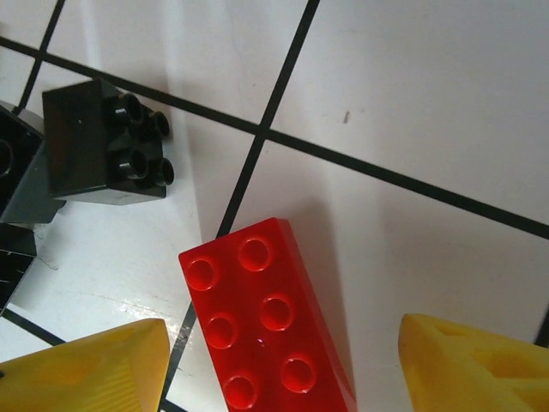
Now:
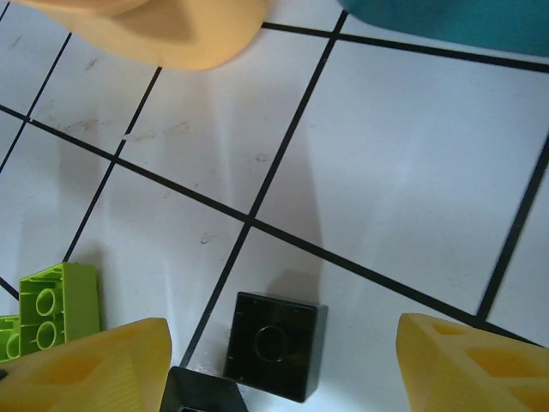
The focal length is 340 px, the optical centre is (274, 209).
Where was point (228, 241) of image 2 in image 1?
[19, 82]
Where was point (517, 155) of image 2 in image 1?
out of view
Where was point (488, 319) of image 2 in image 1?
[271, 126]
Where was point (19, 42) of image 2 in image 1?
out of view
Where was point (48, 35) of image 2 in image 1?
out of view
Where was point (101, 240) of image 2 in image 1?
out of view
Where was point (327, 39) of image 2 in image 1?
out of view
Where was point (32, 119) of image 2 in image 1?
out of view
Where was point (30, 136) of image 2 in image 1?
out of view
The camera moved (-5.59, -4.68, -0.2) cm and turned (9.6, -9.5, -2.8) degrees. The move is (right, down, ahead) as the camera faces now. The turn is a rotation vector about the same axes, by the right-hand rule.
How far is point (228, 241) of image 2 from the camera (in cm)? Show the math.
Match in image 1: (19, 82)
Lens distortion: small
With the camera's turn undone = (19, 82) rotated by (-9.6, 9.5, 2.8) degrees = (111, 143)
Disparity in x = 111 − 228 = -117 px
Pixels from centre = 111 − 274 = -163 px
Depth = (focal length × move right − pixels from centre × move ahead) / disparity = (340 × (-5.59) − (-163) × (-0.2)) / (-117) = (-1900.6 − 32.6) / (-117) = -1933.2 / (-117) = 16.5 cm
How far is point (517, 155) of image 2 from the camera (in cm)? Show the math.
Match in image 1: out of view, so can't triangulate
Depth by eye ≈ 12.6 cm
